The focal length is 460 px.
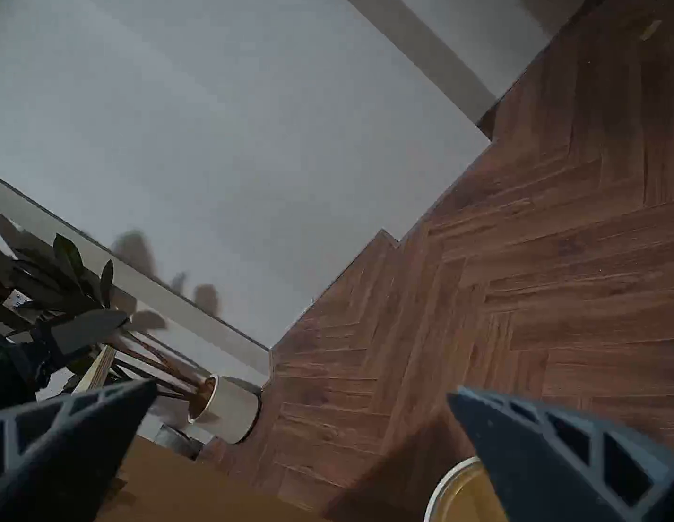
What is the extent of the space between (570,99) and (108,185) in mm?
1649

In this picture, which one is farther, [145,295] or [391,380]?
[145,295]

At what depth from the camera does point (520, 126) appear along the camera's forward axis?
154.2 cm

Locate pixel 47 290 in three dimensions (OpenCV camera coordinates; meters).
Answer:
(-1.034, 0.107, 1.534)

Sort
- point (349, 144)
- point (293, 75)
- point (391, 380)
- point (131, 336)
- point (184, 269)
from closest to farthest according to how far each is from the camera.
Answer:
point (391, 380) < point (293, 75) < point (349, 144) < point (131, 336) < point (184, 269)

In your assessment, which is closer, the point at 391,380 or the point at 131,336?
the point at 391,380

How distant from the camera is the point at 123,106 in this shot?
1.58 metres

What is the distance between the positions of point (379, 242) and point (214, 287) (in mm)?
728

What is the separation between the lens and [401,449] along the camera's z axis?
1.13 m

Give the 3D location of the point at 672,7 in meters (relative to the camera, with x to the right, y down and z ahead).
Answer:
(1.005, -0.746, 1.219)

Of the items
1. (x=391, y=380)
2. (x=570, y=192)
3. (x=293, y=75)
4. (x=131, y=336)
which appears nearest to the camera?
(x=570, y=192)

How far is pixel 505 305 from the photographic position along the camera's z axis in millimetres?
1147

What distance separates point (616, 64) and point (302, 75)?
95.5cm

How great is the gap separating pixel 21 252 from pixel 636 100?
6.519 ft

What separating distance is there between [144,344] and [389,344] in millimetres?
974

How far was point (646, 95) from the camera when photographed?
1.14 m

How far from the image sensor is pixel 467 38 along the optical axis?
5.447ft

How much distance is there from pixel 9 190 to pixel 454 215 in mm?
1661

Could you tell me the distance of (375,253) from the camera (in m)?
1.84

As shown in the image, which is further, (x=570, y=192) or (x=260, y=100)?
(x=260, y=100)

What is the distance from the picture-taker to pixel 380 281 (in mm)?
1681

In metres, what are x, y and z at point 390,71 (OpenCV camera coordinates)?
(0.179, -0.616, 1.484)

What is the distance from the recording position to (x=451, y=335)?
1230 mm
